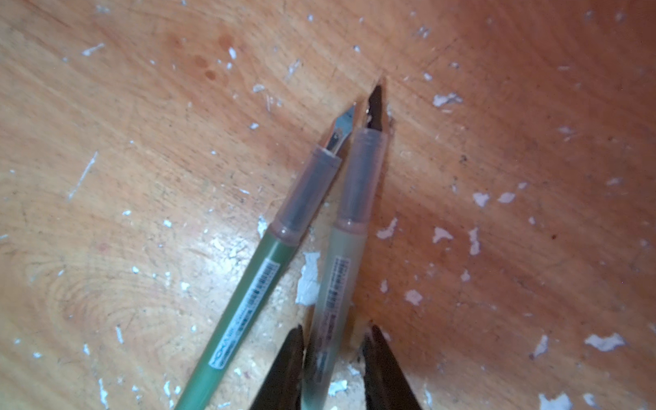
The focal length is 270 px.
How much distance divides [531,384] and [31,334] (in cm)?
19.7

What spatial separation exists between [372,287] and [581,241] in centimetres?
7.1

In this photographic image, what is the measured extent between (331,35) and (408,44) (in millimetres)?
25

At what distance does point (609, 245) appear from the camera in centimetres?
8.8

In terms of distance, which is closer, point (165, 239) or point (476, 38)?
point (476, 38)

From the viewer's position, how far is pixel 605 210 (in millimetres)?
87

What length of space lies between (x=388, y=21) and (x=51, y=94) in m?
0.126

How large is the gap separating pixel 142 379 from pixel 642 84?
203 millimetres

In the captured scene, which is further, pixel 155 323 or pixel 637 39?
pixel 155 323

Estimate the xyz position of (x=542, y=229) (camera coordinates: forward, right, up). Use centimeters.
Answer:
(9.0, 7.2, -0.7)

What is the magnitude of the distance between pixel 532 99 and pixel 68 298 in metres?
0.186

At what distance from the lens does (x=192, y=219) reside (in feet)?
0.341

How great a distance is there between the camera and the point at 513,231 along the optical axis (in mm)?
91

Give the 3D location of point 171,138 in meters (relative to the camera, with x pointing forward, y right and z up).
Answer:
(0.100, -0.057, 0.023)

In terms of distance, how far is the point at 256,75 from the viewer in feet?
0.305

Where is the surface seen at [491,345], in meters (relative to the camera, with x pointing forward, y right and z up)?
(0.098, 0.058, -0.046)

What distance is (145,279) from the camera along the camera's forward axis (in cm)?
11.0

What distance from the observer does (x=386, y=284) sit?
99mm

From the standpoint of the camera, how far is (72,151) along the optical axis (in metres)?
0.106

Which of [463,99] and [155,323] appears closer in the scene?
[463,99]

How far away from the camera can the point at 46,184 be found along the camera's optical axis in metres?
0.109
